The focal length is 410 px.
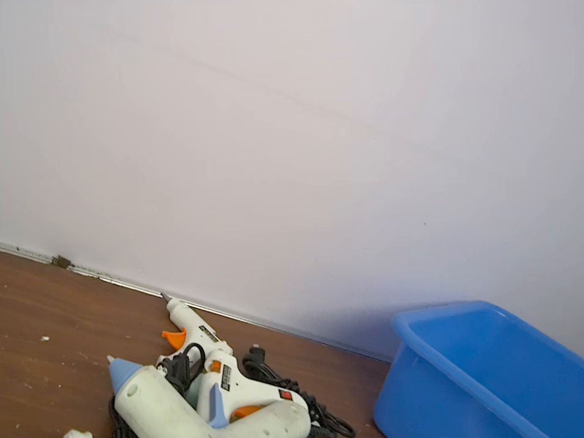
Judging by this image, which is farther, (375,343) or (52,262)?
(375,343)

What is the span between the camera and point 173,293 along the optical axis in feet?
1.954

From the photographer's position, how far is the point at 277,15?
0.490 metres

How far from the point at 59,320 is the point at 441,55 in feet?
1.741

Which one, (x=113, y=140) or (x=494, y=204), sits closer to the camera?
(x=113, y=140)

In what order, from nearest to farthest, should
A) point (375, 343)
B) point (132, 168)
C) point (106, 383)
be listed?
point (106, 383) → point (132, 168) → point (375, 343)

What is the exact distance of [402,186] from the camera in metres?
0.605

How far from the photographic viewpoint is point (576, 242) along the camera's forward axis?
0.692 metres

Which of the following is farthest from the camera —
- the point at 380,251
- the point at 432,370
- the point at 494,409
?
the point at 380,251

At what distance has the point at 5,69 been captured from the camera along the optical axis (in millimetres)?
434

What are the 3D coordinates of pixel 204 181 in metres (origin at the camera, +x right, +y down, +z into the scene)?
(-0.118, -0.047, 0.547)

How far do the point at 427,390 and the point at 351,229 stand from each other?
0.212 m

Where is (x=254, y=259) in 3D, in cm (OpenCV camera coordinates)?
(-5.7, 5.6, 60.4)

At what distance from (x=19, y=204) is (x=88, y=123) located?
6.02 inches

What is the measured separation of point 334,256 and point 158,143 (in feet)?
0.958

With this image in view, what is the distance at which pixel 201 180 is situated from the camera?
545 mm

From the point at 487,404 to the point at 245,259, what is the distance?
1.015 ft

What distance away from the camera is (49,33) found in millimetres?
434

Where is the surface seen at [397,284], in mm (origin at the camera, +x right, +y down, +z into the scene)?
(143, 91, 663)

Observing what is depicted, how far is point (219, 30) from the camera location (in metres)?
0.481

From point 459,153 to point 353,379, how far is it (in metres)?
0.309

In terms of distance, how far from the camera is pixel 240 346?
0.540m

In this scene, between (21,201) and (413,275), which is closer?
(21,201)
